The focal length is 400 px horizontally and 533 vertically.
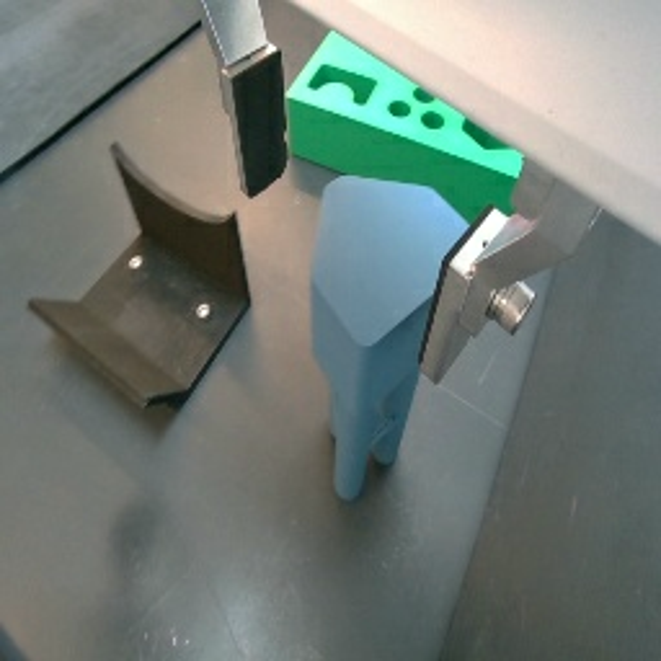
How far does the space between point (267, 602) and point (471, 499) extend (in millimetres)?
137

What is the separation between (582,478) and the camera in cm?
21.9

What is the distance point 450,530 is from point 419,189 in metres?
0.167

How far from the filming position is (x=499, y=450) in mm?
276

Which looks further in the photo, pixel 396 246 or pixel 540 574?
pixel 540 574

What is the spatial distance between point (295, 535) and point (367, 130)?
264mm

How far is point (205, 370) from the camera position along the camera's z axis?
30.2 cm

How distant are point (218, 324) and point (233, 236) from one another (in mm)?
61

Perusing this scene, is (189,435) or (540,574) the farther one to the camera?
(189,435)

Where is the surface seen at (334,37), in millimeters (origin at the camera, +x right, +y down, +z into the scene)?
(12, -236, 429)

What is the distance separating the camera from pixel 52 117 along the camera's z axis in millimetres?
430

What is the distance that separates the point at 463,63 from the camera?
0.229 ft

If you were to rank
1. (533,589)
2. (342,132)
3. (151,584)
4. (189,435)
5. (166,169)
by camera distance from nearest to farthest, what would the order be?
1. (533,589)
2. (151,584)
3. (189,435)
4. (342,132)
5. (166,169)

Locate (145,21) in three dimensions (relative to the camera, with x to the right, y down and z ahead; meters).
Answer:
(-0.221, -0.289, 0.498)

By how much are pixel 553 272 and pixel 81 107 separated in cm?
50.4

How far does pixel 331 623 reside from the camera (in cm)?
23.1

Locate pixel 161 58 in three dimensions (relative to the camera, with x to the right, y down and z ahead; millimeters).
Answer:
(-206, -261, 510)

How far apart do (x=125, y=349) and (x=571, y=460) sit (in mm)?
299

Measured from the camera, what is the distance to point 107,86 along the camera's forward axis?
46.5 cm

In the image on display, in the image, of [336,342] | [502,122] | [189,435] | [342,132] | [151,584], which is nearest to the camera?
[502,122]

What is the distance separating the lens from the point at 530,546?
0.711 ft

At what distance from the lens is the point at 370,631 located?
9.00 inches

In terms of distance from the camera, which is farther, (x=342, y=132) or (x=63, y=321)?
(x=342, y=132)
